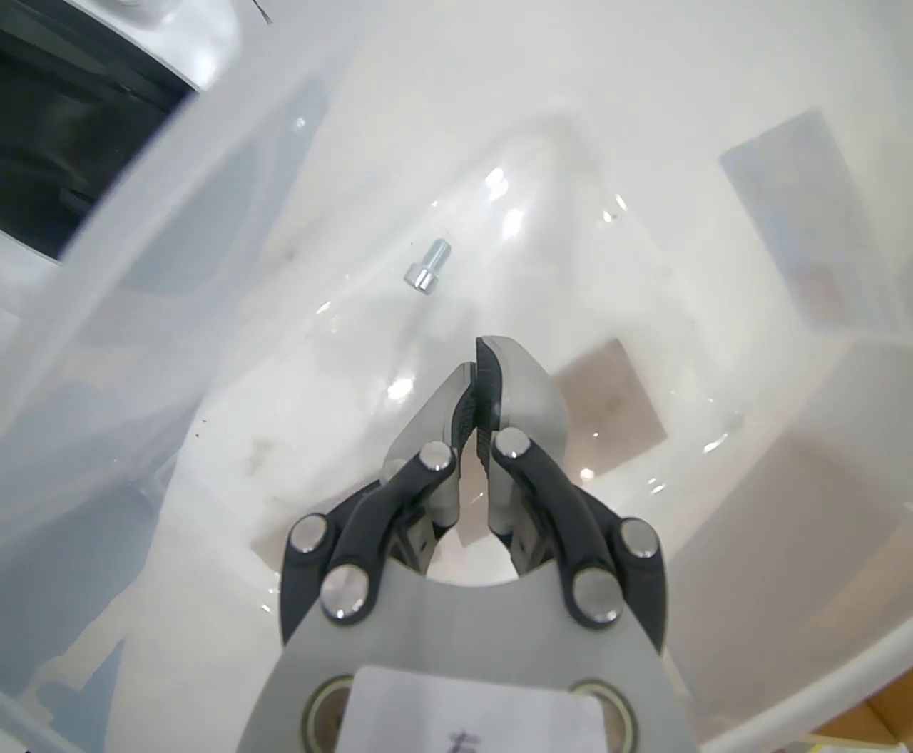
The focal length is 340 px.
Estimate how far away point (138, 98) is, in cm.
45.1
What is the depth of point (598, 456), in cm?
16.7
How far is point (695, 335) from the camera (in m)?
0.153
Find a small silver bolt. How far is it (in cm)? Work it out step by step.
Pixel: (427, 265)
Opposite edges: (415, 288), (445, 240)
Span in the image = sqrt((445 - 415)^2 + (288 - 240)^2) = 57 px
Physical span: about 2.3 cm
Distance = focal length * physical span / span in the image = 340 * 2.3 / 57 = 13.7 cm
